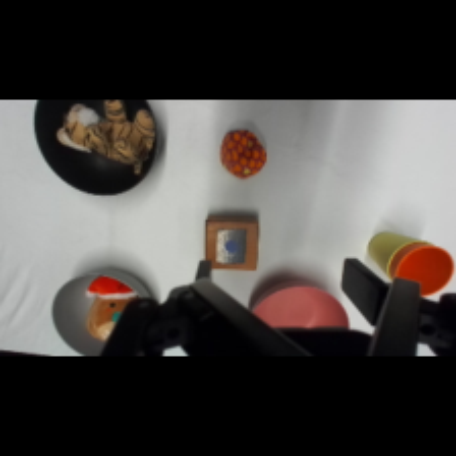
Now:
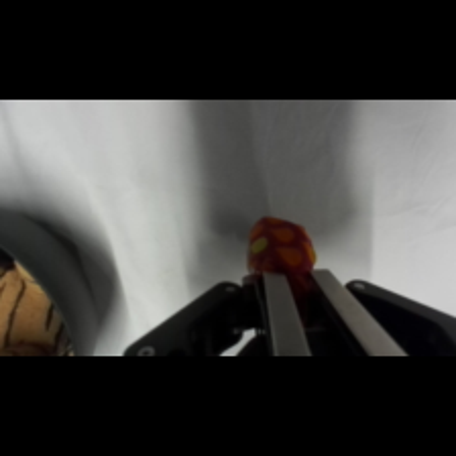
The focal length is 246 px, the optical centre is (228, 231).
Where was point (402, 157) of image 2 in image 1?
[296, 123]
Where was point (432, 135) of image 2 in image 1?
[309, 118]
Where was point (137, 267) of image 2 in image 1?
[176, 140]
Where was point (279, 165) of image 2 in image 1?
[248, 112]
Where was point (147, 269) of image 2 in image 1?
[180, 143]
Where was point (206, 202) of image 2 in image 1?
[215, 119]
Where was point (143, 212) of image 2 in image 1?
[187, 116]
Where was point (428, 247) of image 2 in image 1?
[299, 166]
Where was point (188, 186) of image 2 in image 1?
[209, 110]
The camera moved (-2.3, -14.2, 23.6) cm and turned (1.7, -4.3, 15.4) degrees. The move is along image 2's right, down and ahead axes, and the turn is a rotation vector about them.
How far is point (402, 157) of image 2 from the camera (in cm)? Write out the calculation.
In image 1: (296, 123)
Lens distortion: small
With the camera's turn undone = (296, 123) rotated by (-1.7, 4.3, -15.4) degrees = (284, 113)
Parallax in x = 284 − 402 = -118 px
Pixels from centre = 284 − 228 = 56 px
Depth = (focal length × move right − pixels from centre × move ahead) ÷ parallax = (246 × (-2.3) − 56 × 23.6) ÷ (-118) = (-565.8 − 1321.6) ÷ (-118) = -1887.4 ÷ (-118) = 16.0 cm
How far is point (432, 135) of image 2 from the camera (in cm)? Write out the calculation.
In image 1: (309, 118)
Lens distortion: small
With the camera's turn undone = (309, 118) rotated by (-1.7, 4.3, -15.4) degrees = (296, 104)
Parallax in x = 296 − 432 = -136 px
Pixels from centre = 296 − 228 = 68 px
Depth = (focal length × move right − pixels from centre × move ahead) ÷ parallax = (246 × (-2.3) − 68 × 23.6) ÷ (-136) = (-565.8 − 1604.8) ÷ (-136) = -2170.6 ÷ (-136) = 16.0 cm
